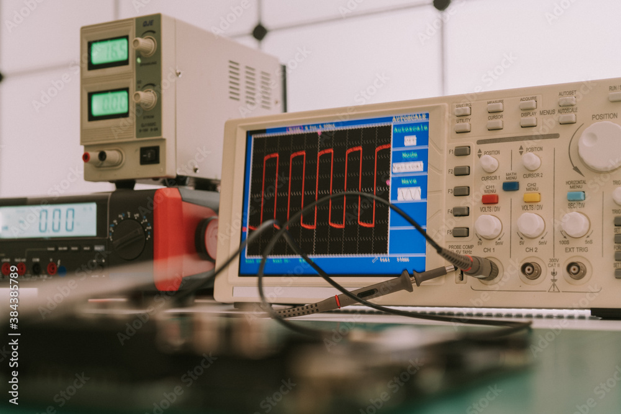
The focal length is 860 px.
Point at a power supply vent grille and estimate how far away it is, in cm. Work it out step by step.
Location: (234, 81)
Endpoints: (233, 61), (235, 100)
Size in pixels = sqrt((235 - 233)^2 + (100 - 61)^2) = 39 px
Actual size: about 4.5 cm
Distance from the camera = focal length * actual size / size in pixels = 860 * 4.5 / 39 = 99.2 cm
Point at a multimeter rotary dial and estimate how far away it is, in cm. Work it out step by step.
Location: (130, 234)
Endpoints: (122, 258), (136, 213)
Size in pixels = sqrt((136 - 122)^2 + (258 - 213)^2) = 47 px
Actual size: about 4.8 cm
Distance from the camera = focal length * actual size / size in pixels = 860 * 4.8 / 47 = 87.8 cm
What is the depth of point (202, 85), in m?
0.963
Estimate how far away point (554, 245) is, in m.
0.745
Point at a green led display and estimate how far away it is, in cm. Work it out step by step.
Location: (109, 51)
Endpoints: (90, 55), (128, 48)
Size in pixels = sqrt((128 - 90)^2 + (55 - 48)^2) = 39 px
Actual size: about 4.3 cm
Distance from the camera = focal length * actual size / size in pixels = 860 * 4.3 / 39 = 94.8 cm
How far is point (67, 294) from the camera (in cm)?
89.6
